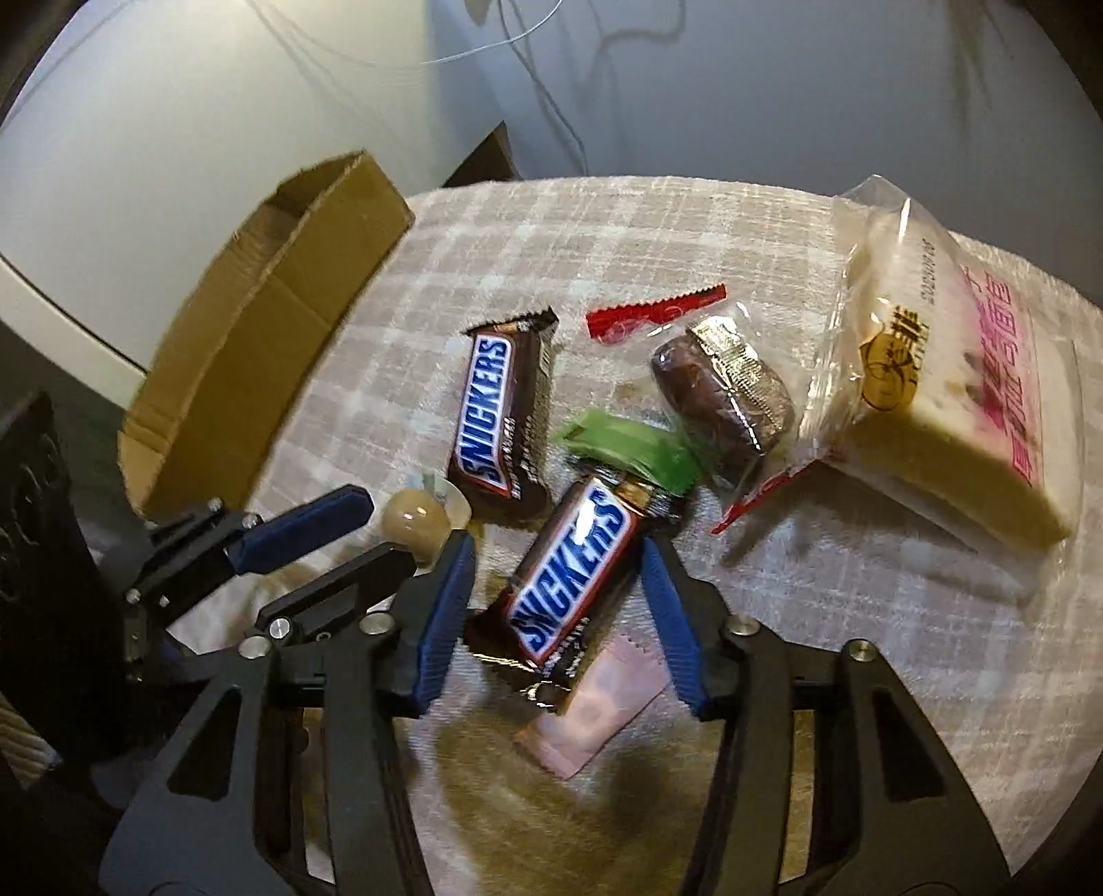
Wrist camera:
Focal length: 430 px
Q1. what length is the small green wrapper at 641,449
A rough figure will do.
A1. Around 44mm, longest side.

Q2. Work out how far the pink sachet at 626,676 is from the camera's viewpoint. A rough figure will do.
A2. It's about 109mm away.

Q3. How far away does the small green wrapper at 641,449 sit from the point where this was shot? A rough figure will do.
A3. Roughly 124mm.

